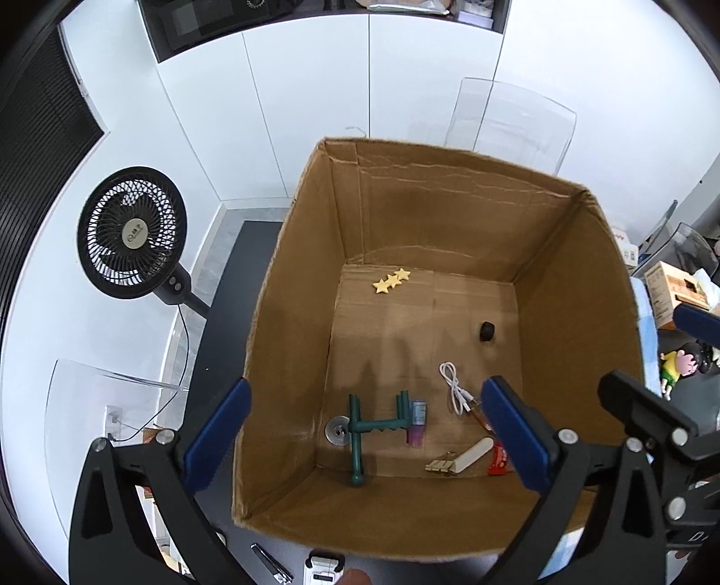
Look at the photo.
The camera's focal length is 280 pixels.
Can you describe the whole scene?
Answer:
An open cardboard box sits on a dark table in a room with white cabinets, and it holds a few small items such as a green object, a white cable and a yellow star-shaped piece. A black fan stands to the left of the box, and a small figure and other items are on the right. Black gripper arms with blue pads reach in from the lower part of the view.
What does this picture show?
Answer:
It shows a view from above of an open cardboard box with several small objects scattered on its bottom, with black and blue gripper fingers in front.
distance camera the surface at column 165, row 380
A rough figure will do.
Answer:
Around 998 millimetres.
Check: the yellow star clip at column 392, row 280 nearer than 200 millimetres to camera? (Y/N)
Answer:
N.
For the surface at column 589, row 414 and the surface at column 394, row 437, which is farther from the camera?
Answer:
The surface at column 394, row 437.
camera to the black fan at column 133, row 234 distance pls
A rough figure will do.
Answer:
Around 321 millimetres.
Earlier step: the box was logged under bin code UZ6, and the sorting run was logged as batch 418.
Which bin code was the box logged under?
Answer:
The box was logged under bin code UZ6.
